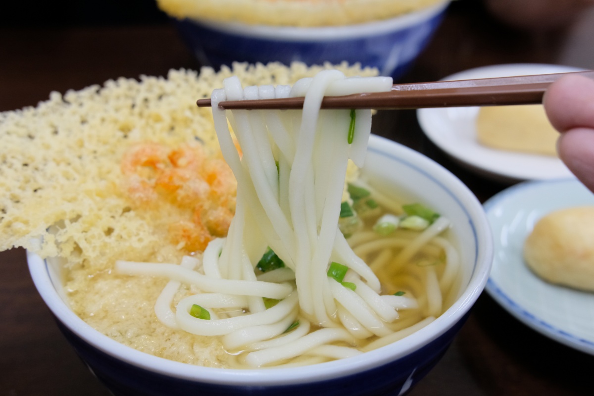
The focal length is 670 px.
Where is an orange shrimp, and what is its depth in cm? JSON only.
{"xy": [183, 189], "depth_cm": 28.2}
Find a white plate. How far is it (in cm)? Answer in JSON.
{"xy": [464, 132], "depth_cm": 41.8}
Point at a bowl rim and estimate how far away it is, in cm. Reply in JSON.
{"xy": [308, 370], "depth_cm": 20.2}
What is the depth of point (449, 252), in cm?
28.3
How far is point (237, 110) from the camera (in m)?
0.23
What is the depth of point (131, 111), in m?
0.32
